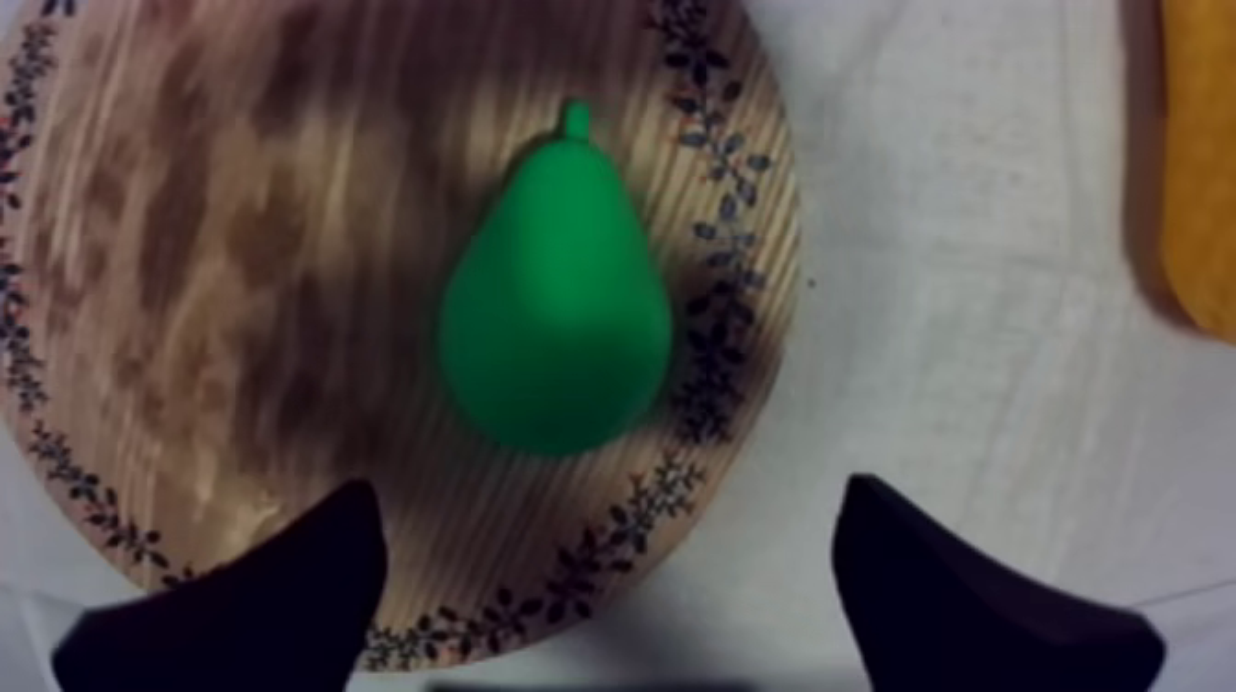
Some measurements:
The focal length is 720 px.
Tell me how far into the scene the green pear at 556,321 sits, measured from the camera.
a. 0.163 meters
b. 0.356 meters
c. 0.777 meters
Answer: a.
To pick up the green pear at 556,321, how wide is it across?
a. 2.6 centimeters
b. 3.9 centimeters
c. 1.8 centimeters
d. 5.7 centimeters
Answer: d.
